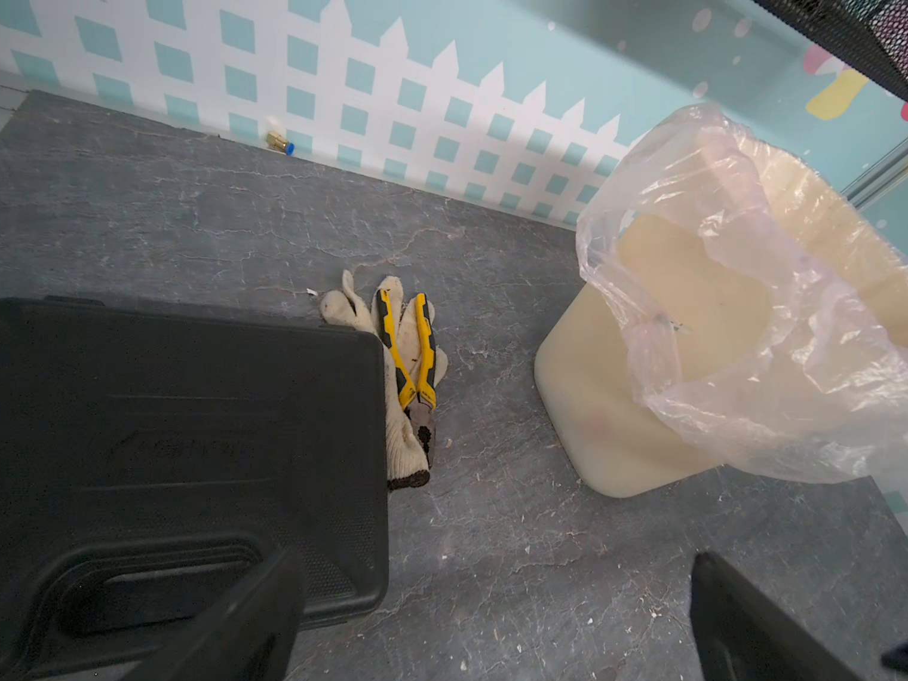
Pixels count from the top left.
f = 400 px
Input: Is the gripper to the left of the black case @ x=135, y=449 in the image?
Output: No.
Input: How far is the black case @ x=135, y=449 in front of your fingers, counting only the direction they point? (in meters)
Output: Approximately 0.112 m.
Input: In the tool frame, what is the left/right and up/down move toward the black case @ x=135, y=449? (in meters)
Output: Left by 0.199 m, down by 0.059 m.
